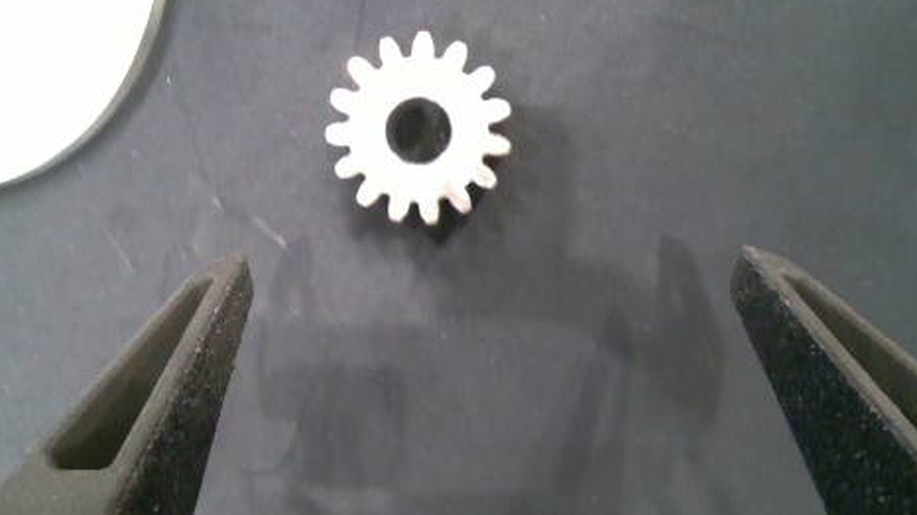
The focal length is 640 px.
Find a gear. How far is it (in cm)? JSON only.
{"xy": [416, 134], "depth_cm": 15.9}
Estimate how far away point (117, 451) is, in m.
0.087
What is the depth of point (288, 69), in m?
0.166
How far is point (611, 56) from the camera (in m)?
0.161
